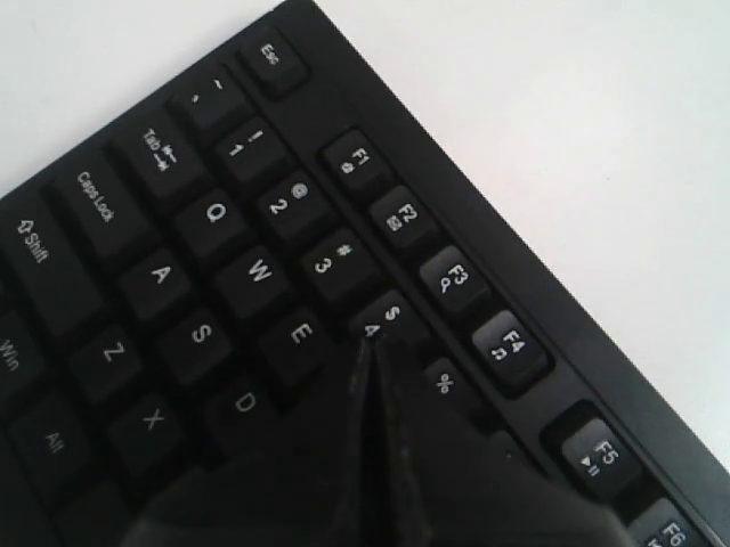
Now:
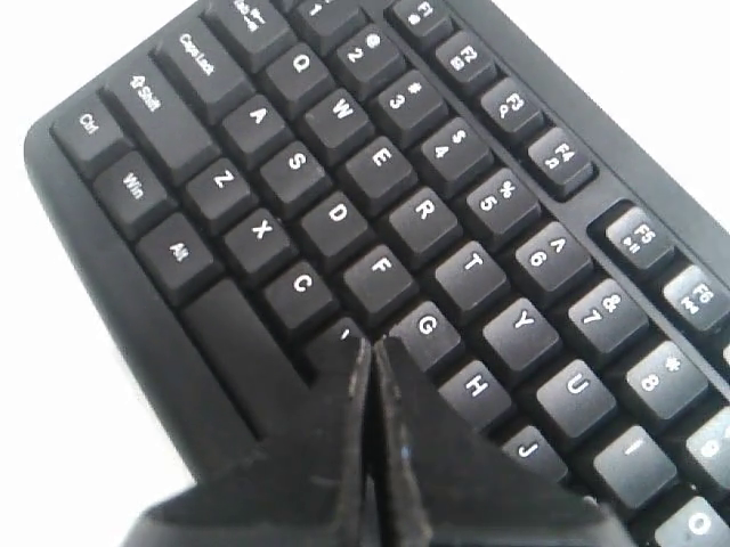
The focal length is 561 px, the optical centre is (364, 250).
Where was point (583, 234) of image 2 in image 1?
[534, 441]
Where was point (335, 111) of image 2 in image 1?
[251, 272]
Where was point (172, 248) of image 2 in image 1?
[48, 438]
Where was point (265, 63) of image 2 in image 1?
[173, 210]
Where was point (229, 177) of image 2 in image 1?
[120, 349]
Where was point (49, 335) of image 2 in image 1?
out of view
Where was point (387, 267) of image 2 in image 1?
hidden
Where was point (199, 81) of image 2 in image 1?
[95, 229]
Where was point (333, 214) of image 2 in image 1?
[240, 404]
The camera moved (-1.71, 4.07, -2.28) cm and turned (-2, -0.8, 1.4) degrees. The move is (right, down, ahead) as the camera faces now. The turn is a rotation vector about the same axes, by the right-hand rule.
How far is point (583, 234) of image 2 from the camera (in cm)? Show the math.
Same point in image 1: (534, 441)
Lens distortion: small
Without the rotation = (534, 441) rotated by (2, 0.8, -1.4) degrees = (545, 416)
Shift in y = 416 − 234 = 182 px
Pixels from centre = 416 − 250 = 166 px
Depth = (focal length × move down − pixels from centre × move ahead) ÷ shift = (561 × 4.07 − 166 × (-2.28)) ÷ 182 = (2283.27 − (-378.48)) ÷ 182 = 2661.75 ÷ 182 = 14.6 cm
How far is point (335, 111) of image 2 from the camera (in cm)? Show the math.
Same point in image 1: (251, 272)
Lens distortion: small
Without the rotation = (251, 272) rotated by (2, 0.8, -1.4) degrees = (260, 255)
Shift in y = 255 − 111 = 144 px
Pixels from centre = 255 − 250 = 5 px
Depth = (focal length × move down − pixels from centre × move ahead) ÷ shift = (561 × 4.07 − 5 × (-2.28)) ÷ 144 = (2283.27 − (-11.4)) ÷ 144 = 2294.67 ÷ 144 = 15.9 cm
